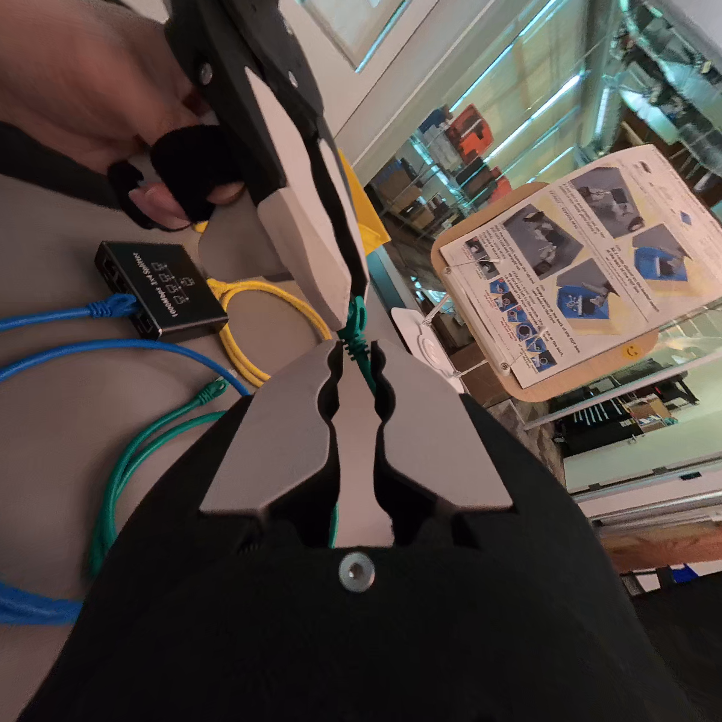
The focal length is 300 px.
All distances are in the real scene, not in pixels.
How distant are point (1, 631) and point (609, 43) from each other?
551.9 centimetres

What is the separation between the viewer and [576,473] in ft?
12.914

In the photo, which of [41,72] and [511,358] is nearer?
[41,72]

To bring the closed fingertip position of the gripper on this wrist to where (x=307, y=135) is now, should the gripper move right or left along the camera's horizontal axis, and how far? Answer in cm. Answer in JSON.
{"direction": "left", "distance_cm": 2.4}

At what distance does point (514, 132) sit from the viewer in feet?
15.109

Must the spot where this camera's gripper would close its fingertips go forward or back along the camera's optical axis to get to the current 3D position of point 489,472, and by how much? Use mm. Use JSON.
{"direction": "back", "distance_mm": 74}

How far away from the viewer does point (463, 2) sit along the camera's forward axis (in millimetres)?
2452

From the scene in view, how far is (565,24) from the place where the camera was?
3.393 meters

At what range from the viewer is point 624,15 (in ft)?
8.794

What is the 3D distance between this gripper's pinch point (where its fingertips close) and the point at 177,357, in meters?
0.185

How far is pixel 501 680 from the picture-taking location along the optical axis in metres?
0.040

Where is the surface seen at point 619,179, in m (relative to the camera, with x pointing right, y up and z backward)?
(0.422, 0.297, -0.495)

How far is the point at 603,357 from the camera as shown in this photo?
1.545 ft

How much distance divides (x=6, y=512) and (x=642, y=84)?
5058mm

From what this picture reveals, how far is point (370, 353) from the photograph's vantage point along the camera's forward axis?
0.464 ft

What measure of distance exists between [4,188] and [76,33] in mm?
197

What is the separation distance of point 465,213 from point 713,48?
3.204 metres

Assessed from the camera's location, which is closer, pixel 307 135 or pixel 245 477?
pixel 245 477

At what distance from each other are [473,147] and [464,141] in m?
0.165

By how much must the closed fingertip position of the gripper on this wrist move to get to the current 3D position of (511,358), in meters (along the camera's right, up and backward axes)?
(0.249, -0.002, -0.353)

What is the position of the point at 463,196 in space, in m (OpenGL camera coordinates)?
(1.464, 2.365, -4.344)

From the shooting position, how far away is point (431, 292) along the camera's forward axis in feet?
11.210

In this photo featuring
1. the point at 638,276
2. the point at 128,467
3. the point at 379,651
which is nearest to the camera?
the point at 379,651

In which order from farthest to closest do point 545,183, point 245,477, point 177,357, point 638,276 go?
point 545,183, point 638,276, point 177,357, point 245,477

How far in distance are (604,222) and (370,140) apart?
3229mm

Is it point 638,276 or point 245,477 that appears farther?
point 638,276

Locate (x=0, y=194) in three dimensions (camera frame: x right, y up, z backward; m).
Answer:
(-0.258, 0.119, -0.217)
